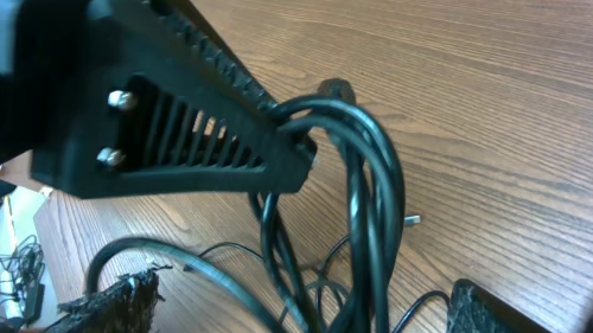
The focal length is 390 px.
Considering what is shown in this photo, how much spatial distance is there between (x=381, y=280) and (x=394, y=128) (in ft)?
1.175

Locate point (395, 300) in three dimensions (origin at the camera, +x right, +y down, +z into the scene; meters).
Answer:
(0.095, 0.128, 0.368)

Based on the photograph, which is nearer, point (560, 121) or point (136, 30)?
point (136, 30)

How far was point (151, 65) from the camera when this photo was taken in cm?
10.7

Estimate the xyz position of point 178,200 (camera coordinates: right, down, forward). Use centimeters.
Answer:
(-18.5, 5.4, 61.2)

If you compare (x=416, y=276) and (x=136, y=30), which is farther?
(x=416, y=276)

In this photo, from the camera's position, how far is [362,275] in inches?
4.40

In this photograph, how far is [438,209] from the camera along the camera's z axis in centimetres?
38.1

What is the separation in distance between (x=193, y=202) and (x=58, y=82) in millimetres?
497

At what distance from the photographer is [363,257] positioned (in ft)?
0.366

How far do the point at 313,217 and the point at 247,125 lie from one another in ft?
1.138

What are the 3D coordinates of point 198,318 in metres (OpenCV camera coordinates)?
(-0.123, 0.191, 0.491)

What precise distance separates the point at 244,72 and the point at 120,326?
0.086m

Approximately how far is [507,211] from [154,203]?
0.519m

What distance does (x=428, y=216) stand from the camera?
1.257 ft

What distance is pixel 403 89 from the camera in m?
0.463

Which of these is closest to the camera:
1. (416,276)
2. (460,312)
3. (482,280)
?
(460,312)

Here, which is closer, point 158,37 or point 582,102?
point 158,37

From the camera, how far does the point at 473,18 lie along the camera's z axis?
0.449 m

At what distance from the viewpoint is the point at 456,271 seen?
348 mm

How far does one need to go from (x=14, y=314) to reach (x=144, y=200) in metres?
2.522

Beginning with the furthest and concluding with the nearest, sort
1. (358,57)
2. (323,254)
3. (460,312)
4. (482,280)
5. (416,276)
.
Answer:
(358,57), (323,254), (416,276), (482,280), (460,312)

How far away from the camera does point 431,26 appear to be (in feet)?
1.574
